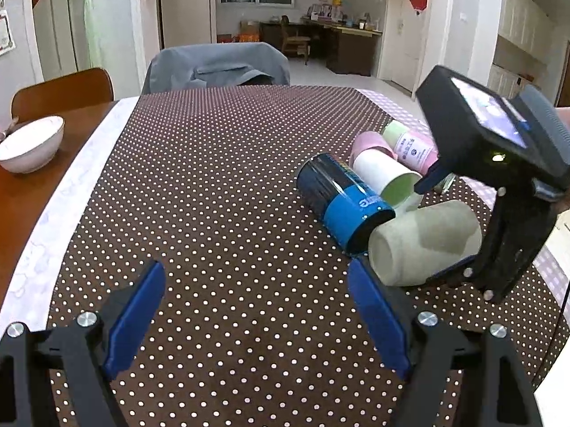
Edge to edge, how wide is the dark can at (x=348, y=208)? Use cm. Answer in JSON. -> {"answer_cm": 6.1}
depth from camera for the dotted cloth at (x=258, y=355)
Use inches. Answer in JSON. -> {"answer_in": 7.8}
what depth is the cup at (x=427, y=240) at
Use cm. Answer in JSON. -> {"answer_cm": 21.2}
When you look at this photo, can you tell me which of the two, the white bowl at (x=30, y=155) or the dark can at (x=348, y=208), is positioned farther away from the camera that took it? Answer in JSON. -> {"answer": "white bowl"}
